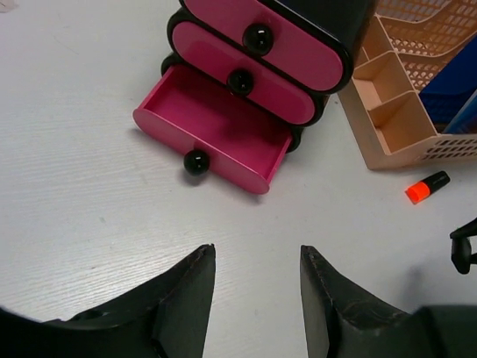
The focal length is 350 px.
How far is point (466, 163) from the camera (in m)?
0.64
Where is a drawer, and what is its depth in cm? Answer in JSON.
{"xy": [249, 79], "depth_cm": 37.7}
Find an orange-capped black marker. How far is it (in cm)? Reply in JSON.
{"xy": [430, 184], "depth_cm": 55.3}
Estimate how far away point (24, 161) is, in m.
0.35
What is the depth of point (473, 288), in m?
0.52
